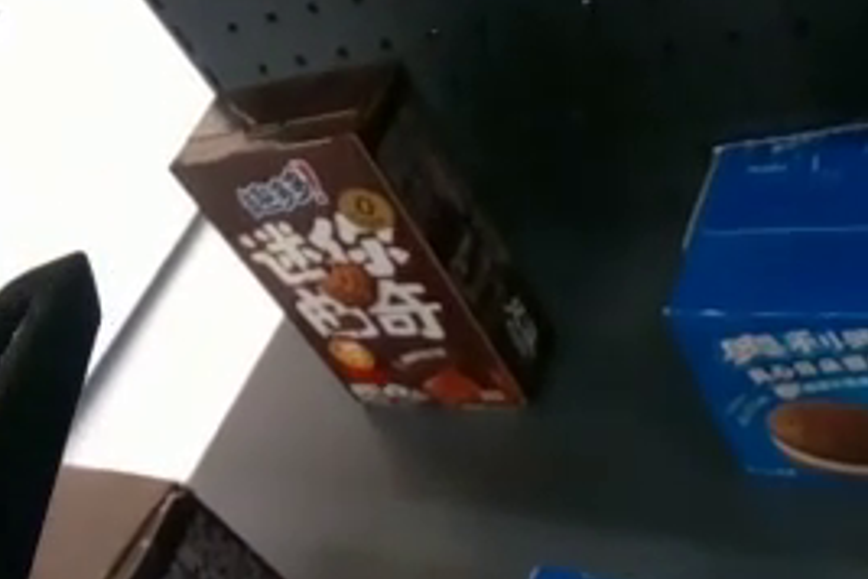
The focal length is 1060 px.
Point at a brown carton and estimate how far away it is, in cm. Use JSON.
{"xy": [313, 174], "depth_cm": 36.8}
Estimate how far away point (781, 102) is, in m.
0.403
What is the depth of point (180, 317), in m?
1.870
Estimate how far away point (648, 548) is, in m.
0.371
